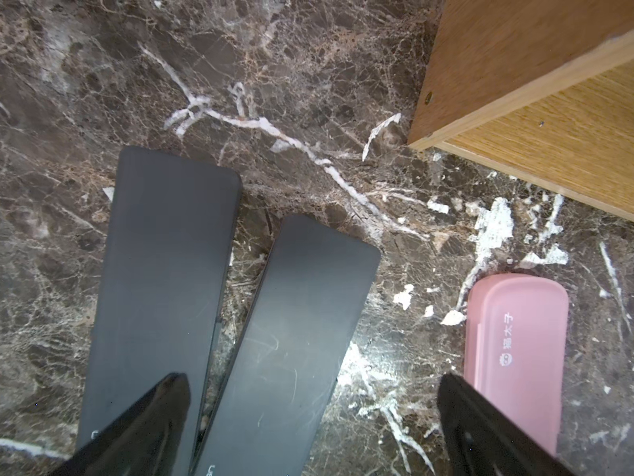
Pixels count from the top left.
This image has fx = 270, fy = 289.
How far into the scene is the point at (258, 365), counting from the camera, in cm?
16.6 centimetres
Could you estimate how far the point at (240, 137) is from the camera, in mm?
180 millimetres
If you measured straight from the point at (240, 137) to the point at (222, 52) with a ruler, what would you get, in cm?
5.2 centimetres
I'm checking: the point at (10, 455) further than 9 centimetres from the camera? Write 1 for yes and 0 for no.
1
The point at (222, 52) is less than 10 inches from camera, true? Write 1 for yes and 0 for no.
1
